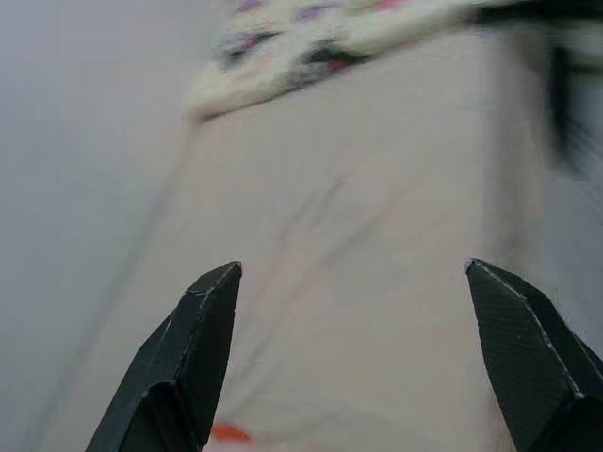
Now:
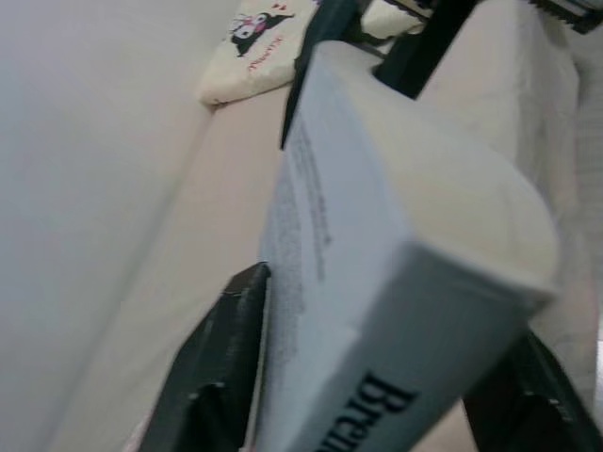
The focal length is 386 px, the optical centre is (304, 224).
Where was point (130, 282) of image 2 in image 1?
[115, 286]
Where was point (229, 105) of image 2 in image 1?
[216, 118]
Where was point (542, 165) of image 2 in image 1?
[509, 177]
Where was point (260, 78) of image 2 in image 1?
[248, 92]
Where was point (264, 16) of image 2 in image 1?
[252, 32]
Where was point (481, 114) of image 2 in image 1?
[456, 130]
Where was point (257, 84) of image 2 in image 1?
[245, 97]
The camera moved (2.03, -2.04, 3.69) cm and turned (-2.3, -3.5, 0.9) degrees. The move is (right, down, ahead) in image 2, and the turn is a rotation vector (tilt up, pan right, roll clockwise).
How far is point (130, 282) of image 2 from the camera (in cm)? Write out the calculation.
In image 1: (115, 286)
Lens distortion: small
Without the rotation = (115, 286) rotated by (2.3, 3.5, -0.9) degrees = (145, 271)
Disparity in x = 145 - 130 = 15 px
Pixels from centre = 145 - 304 = -159 px
Depth = (focal length * move right - pixels from centre * move ahead) / disparity = (386 * 2.03 - (-159) * 3.69) / 15 = (783.58 - (-586.71)) / 15 = 1370.29 / 15 = 91.4 cm
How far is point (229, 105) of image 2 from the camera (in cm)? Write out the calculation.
In image 1: (216, 118)
Lens distortion: small
Without the rotation = (216, 118) rotated by (2.3, 3.5, -0.9) degrees = (238, 104)
Disparity in x = 238 - 229 = 9 px, too small to triangulate
Depth: about 110.4 cm
